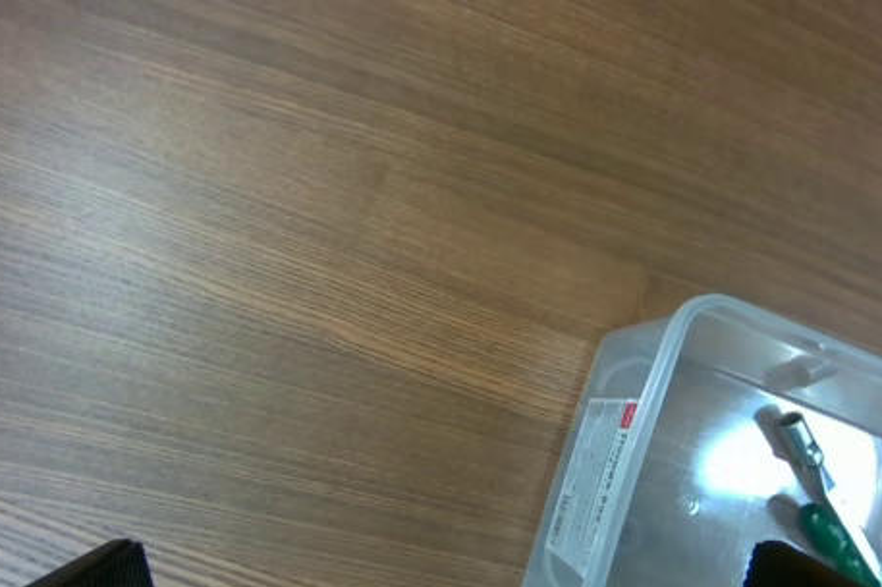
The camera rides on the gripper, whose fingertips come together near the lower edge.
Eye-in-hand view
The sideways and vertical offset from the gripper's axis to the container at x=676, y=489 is 5.2 inches right and 6.4 inches down.
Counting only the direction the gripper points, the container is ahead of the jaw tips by 8.8 inches.
